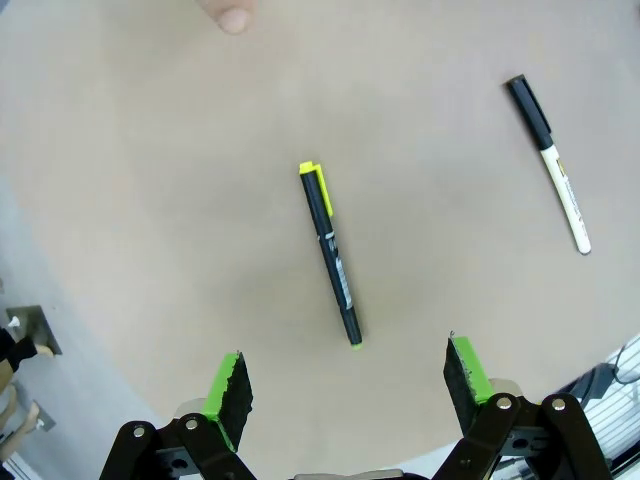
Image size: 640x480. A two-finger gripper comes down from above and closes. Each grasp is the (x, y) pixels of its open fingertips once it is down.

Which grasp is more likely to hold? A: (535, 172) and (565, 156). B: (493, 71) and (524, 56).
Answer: A

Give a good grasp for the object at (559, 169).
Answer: [[538, 183], [571, 161]]

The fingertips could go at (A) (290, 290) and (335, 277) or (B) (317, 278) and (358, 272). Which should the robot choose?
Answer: B

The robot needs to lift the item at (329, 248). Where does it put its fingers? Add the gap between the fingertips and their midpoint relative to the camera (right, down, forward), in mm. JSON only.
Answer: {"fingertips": [[311, 267], [358, 257]], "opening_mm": 32, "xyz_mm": [11, 13, 242]}

